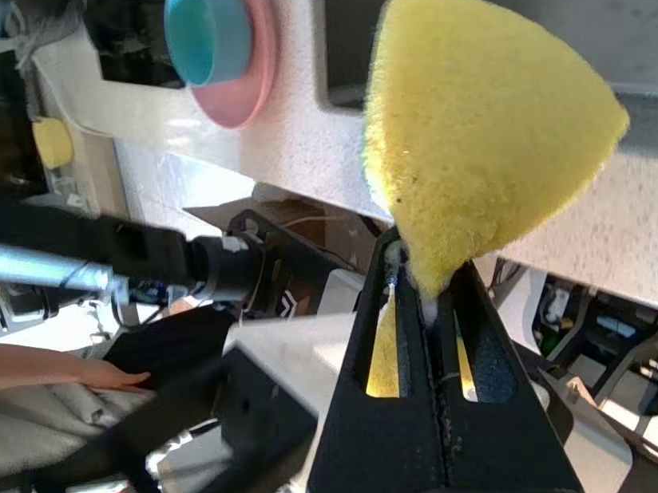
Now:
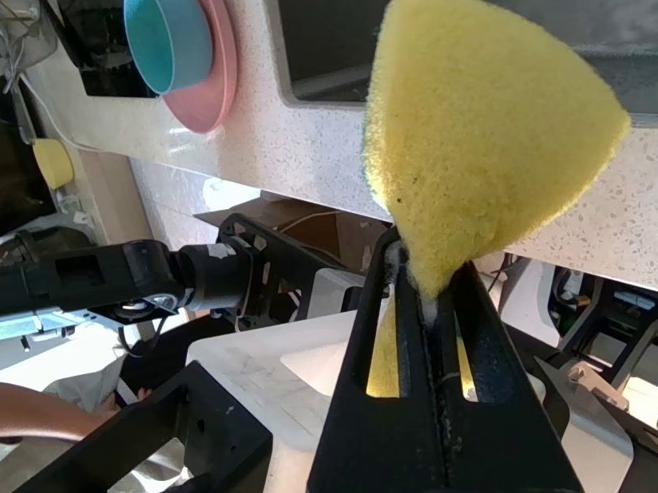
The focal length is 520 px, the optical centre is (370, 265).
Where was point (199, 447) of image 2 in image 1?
[241, 426]
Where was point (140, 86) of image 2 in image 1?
[163, 76]
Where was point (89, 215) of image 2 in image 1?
[84, 199]
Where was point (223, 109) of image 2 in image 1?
[257, 107]
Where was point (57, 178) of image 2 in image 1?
[55, 158]
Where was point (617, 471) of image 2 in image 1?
[615, 477]
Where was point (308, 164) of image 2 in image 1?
[337, 168]
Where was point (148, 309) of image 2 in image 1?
[158, 296]
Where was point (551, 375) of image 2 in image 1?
[553, 383]
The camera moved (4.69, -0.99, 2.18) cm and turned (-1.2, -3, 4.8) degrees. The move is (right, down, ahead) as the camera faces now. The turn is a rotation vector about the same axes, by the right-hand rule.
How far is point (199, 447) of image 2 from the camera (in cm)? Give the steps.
Same point in image 1: (241, 426)
Lens distortion: small
Corrected for the turn = (241, 426) rotated by (1.2, 3, -4.8) degrees = (283, 421)
Shift in x = 283 − 199 = 84 px
Pixels from centre = 283 − 370 = -87 px
Depth = (focal length × move right − pixels from centre × move ahead) / shift = (520 × 4.69 − (-87) × 2.18) / 84 = (2438.8 − (-189.66)) / 84 = 2628.46 / 84 = 31.3 cm
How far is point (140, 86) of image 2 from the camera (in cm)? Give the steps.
Same point in image 1: (163, 76)
Lens distortion: small
Corrected for the turn = (163, 76) rotated by (1.2, 3, -4.8) degrees = (177, 84)
Shift in x = 177 − 140 = 37 px
Pixels from centre = 177 − 370 = -193 px
Depth = (focal length × move right − pixels from centre × move ahead) / shift = (520 × 4.69 − (-193) × 2.18) / 37 = (2438.8 − (-420.74)) / 37 = 2859.54 / 37 = 77.3 cm
